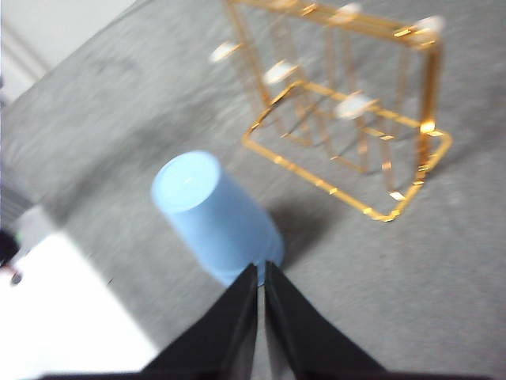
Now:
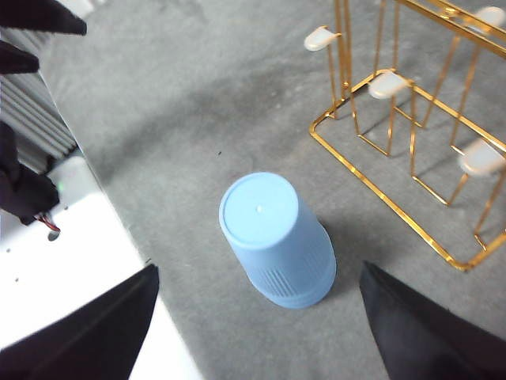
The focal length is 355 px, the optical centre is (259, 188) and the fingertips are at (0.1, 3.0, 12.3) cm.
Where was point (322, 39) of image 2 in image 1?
[226, 50]
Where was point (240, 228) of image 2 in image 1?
[174, 199]
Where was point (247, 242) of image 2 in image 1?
[178, 206]
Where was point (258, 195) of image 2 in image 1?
[186, 170]
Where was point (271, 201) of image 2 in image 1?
[196, 172]
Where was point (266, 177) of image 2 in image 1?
[191, 156]
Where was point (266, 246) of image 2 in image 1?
[195, 206]
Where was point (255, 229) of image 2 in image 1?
[186, 196]
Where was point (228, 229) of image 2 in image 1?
[164, 203]
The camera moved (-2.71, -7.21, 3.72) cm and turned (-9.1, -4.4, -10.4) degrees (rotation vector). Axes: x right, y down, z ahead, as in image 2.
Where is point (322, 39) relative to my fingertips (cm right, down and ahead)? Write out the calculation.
In image 1: (226, 50)
Lens distortion: small
With the camera's turn undone = (226, 50) rotated by (9.1, 4.4, 10.4) degrees = (285, -21)
Parallax in y = -21 - 39 = -60 px
Pixels from centre = -21 - 188 = -209 px
Depth = (focal length * move down - pixels from centre * move ahead) / parallax = (355 * (-7.21) - (-209) * 3.72) / (-60) = (-2559.55 - (-777.48)) / (-60) = -1782.07 / (-60) = 29.7 cm
Right of the camera = (x - centre x) * depth / focal length = (322 - 259) * 29.7 / 355 = 5.3 cm
Down from the camera = (y - centre y) * depth / focal length = (39 - 188) * 29.7 / 355 = -12.5 cm
Offset = (right, down, depth) - fingertips = (5.3, -12.5, 29.7) - (0.1, 3.0, 12.3) = (5.2, -15.5, 17.4) cm
Between the fingers? no
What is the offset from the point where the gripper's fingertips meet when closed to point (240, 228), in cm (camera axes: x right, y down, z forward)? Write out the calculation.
In image 1: (174, 199)
Lens distortion: small
With the camera's turn undone = (174, 199) rotated by (9.1, 4.4, 10.4) degrees = (206, 130)
Parallax in y = 130 - 228 = -98 px
Pixels from centre = 130 - 188 = -58 px
Depth = (focal length * move down - pixels from centre * move ahead) / parallax = (355 * (-7.21) - (-58) * 3.72) / (-98) = (-2559.55 - (-215.76)) / (-98) = -2343.79 / (-98) = 23.9 cm
Right of the camera = (x - centre x) * depth / focal length = (240 - 259) * 23.9 / 355 = -1.3 cm
Down from the camera = (y - centre y) * depth / focal length = (228 - 188) * 23.9 / 355 = 2.7 cm
Offset = (right, down, depth) - fingertips = (-1.3, 2.7, 23.9) - (0.1, 3.0, 12.3) = (-1.4, -0.3, 11.6) cm
Between the fingers? no
